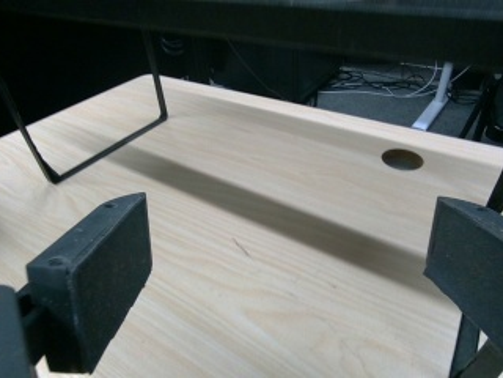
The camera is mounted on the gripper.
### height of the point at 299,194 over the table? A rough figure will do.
0 centimeters

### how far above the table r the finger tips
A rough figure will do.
17 centimeters

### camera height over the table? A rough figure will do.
24 centimeters

